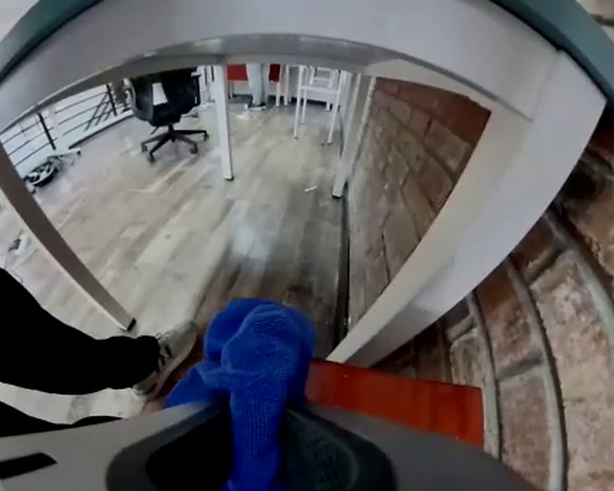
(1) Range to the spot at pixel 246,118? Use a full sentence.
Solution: The range from the camera to the spot at pixel 246,118 is 279.2 cm.
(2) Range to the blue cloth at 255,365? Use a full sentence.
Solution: The range from the camera to the blue cloth at 255,365 is 8.7 cm.
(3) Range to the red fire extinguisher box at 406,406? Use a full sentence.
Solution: The range from the camera to the red fire extinguisher box at 406,406 is 10.9 cm.
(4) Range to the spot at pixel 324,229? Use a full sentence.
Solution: The range from the camera to the spot at pixel 324,229 is 114.7 cm.
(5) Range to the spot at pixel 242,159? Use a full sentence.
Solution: The range from the camera to the spot at pixel 242,159 is 169.7 cm.
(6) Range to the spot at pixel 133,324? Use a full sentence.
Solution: The range from the camera to the spot at pixel 133,324 is 58.4 cm.
